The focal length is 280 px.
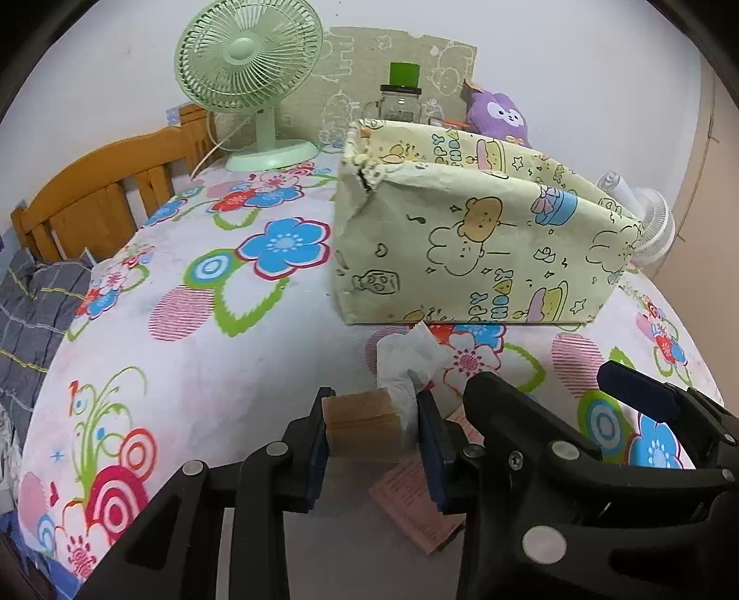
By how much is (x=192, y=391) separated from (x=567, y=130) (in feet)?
2.99

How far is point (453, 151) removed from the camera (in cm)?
21.5

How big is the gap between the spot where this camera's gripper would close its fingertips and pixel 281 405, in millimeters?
46

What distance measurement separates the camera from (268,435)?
0.12 m

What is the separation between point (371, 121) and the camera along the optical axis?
0.20 metres

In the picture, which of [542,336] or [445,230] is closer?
[445,230]

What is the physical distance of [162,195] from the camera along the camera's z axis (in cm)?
49.2

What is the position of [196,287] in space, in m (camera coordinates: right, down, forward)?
(-0.136, -0.027, 0.189)

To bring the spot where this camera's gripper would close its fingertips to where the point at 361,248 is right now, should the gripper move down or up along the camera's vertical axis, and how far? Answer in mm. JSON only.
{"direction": "up", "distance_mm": 67}

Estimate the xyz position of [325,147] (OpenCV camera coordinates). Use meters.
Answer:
(-0.096, -0.356, 0.494)

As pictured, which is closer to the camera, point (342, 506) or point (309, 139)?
point (342, 506)

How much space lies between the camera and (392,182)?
0.10m

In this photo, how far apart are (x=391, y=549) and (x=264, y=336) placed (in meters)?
0.13

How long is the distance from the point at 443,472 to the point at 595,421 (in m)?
0.14

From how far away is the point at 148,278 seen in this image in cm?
19.4

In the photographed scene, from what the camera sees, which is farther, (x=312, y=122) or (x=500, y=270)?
(x=312, y=122)

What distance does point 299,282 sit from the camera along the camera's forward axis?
196mm

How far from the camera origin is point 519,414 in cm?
6.5

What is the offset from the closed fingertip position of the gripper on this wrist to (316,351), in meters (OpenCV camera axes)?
(-0.031, -0.018, 0.027)

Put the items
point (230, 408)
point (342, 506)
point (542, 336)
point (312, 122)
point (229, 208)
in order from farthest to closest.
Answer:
1. point (312, 122)
2. point (229, 208)
3. point (542, 336)
4. point (230, 408)
5. point (342, 506)

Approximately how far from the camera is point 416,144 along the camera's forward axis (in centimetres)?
21.1

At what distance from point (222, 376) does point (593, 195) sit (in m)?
0.28

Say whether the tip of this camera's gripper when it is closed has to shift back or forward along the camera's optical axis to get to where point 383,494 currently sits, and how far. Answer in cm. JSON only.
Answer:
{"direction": "back", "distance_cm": 2.8}

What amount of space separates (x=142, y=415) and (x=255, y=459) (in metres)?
0.11

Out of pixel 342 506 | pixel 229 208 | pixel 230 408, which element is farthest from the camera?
pixel 229 208

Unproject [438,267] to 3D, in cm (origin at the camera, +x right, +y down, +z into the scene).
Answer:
(3.1, -2.6, 13.1)

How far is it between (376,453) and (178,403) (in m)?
0.12
